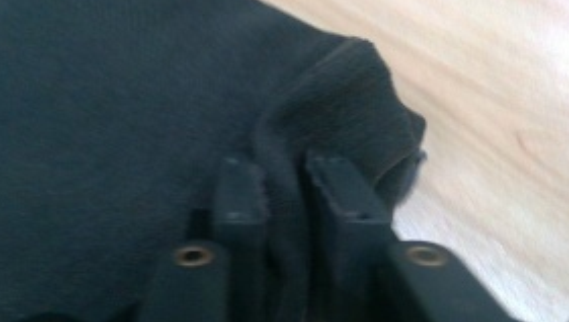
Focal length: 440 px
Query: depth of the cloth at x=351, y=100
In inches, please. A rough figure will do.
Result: 4
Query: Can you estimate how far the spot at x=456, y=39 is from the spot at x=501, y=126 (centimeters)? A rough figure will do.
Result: 3
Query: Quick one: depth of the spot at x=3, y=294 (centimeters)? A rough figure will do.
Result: 9
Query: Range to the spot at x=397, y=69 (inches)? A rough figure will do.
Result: 6
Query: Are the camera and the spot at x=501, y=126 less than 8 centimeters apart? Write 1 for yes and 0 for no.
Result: 0
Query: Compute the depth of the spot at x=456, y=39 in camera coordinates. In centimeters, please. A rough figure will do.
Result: 15
